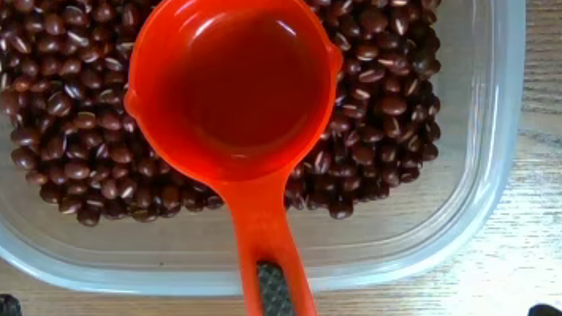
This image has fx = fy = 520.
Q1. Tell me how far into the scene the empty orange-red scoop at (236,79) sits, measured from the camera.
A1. The empty orange-red scoop at (236,79) sits about 5.9 in away.

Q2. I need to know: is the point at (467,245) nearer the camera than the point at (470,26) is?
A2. No.

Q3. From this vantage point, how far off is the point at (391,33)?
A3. Looks like 5.9 in.

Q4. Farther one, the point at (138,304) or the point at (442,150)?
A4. My answer is the point at (138,304).

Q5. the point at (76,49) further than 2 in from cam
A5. Yes.

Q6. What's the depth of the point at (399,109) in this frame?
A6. I'd say 6.1 in.

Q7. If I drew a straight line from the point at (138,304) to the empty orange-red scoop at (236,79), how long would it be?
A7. I'd say 6.2 in.

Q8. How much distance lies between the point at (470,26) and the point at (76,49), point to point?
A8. Roughly 4.3 in in a straight line.

